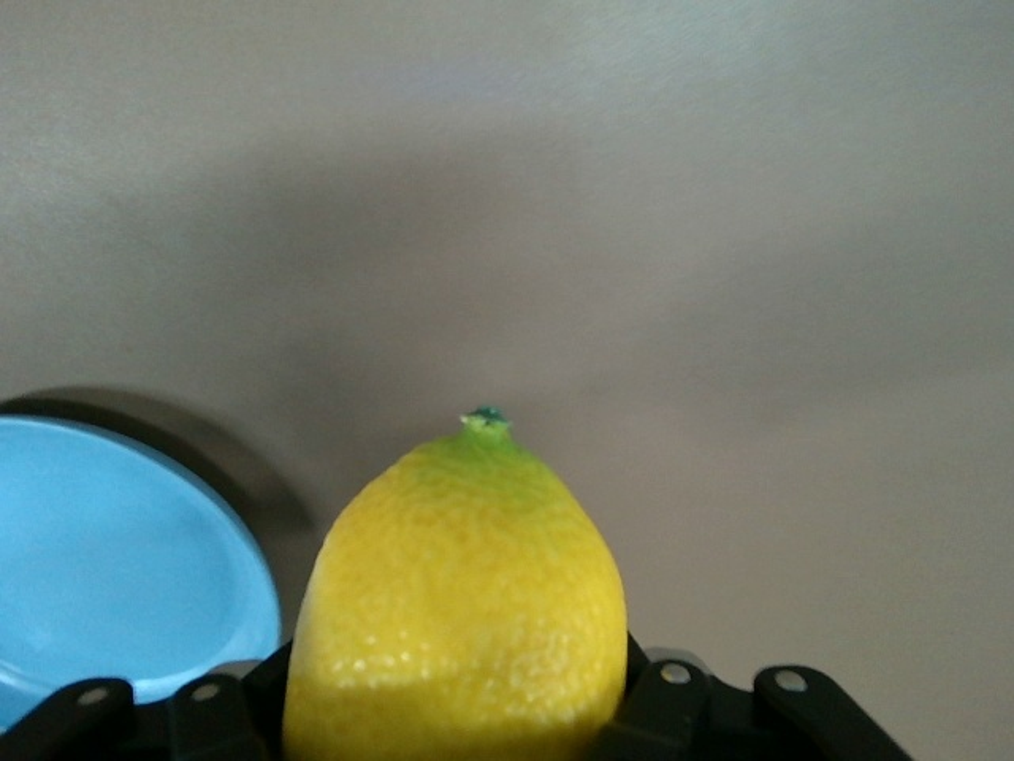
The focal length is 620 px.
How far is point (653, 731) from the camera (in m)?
0.09
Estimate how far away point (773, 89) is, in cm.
23.0
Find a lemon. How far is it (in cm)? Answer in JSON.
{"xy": [463, 625], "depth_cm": 9.9}
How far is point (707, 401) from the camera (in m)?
0.28
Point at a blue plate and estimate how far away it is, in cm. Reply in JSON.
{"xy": [135, 579], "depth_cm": 30.7}
